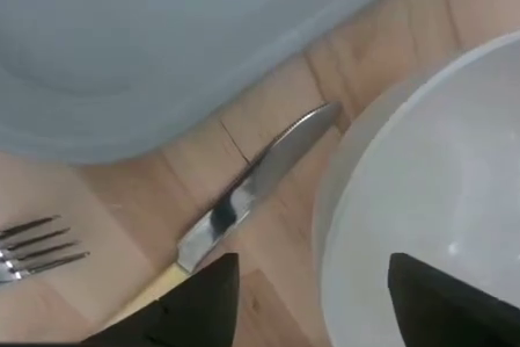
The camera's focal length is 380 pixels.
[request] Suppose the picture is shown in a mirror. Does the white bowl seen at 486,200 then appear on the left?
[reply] yes
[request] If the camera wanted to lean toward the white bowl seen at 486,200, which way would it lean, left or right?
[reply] right
